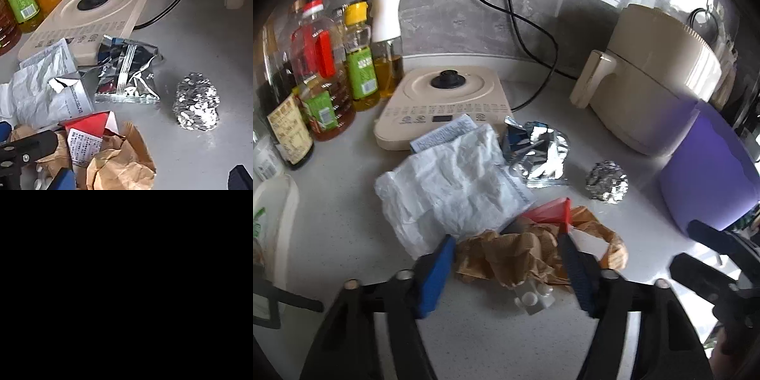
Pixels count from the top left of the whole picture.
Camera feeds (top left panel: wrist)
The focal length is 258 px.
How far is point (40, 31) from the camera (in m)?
0.373
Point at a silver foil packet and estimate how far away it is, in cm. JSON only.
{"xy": [127, 73], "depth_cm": 24.9}
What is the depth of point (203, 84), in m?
0.209
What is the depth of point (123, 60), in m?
0.249
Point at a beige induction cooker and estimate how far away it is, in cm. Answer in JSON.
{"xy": [92, 10], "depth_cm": 37.5}
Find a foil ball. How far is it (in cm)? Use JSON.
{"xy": [197, 106], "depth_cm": 20.2}
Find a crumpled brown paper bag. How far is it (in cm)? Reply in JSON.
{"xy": [117, 174], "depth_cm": 17.4}
